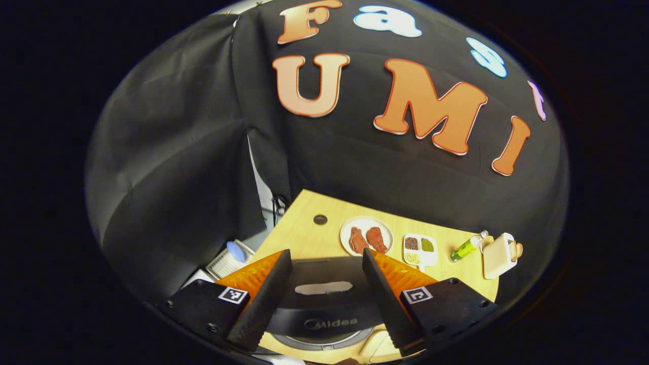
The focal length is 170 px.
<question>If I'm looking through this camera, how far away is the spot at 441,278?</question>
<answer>The camera is 0.372 m from the spot at 441,278.</answer>
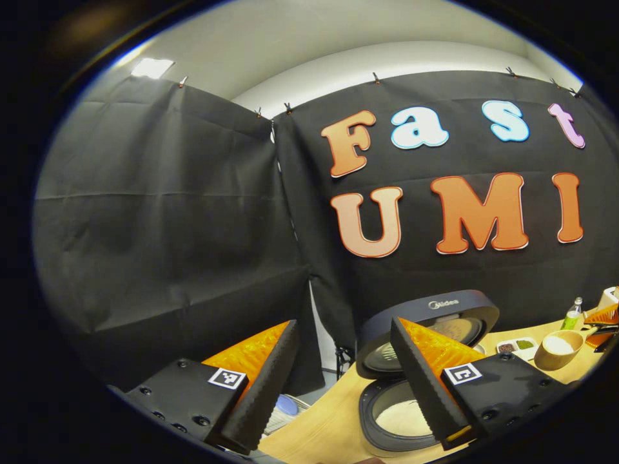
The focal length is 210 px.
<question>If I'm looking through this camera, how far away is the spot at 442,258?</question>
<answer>The camera is 0.639 m from the spot at 442,258.</answer>
